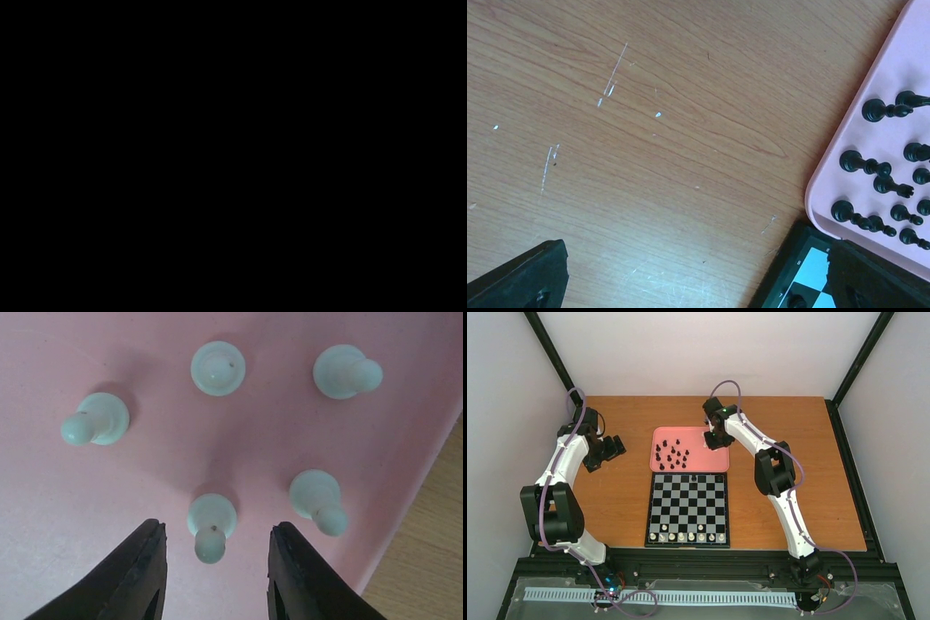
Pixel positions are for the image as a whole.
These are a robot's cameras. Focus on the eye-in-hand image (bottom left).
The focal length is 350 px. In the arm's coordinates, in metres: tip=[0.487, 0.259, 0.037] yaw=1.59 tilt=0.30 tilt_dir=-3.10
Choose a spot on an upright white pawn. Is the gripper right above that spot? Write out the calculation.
Upright white pawn: at (211, 526)
Where the gripper would land: (221, 538)
Gap right in the image ~ -0.003 m
Gap up in the image ~ 0.000 m
Image right, in the arm's axes = (cos(yaw), sin(yaw)) = (cos(1.59), sin(1.59)) = (-0.019, 1.000)
Image up, in the arm's axes = (-sin(yaw), cos(yaw)) = (-1.000, -0.019)
Move = gap right * image right + gap up * image up = -0.003 * (-0.019, 1.000) + 0.000 * (-1.000, -0.019) = (0.000, -0.003) m
Goal = tip + move = (0.487, 0.259) + (0.000, -0.003) = (0.487, 0.256) m
Distance to move = sqrt(0.000**2 + (-0.003)**2) = 0.003 m
Lined up (within 0.02 m)? 0.003 < 0.02, so yes
